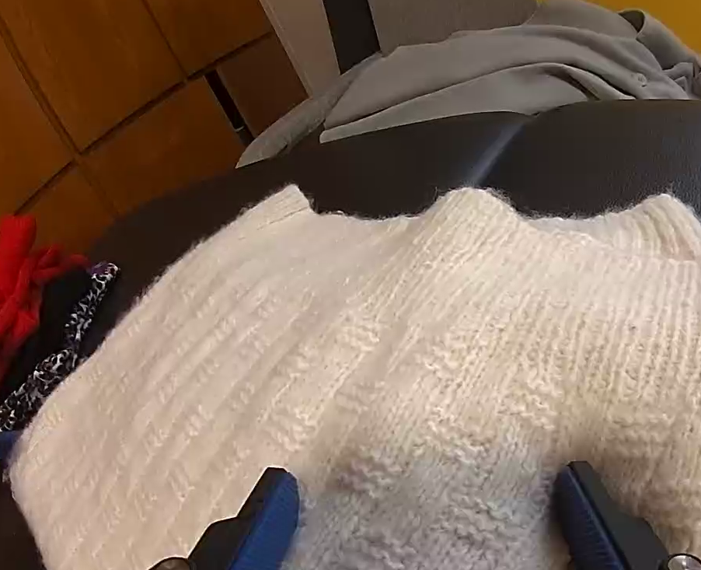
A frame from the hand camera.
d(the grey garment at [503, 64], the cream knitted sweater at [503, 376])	0.625 m
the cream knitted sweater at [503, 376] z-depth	0.131 m
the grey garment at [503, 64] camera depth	0.621 m
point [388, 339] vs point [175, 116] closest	point [388, 339]
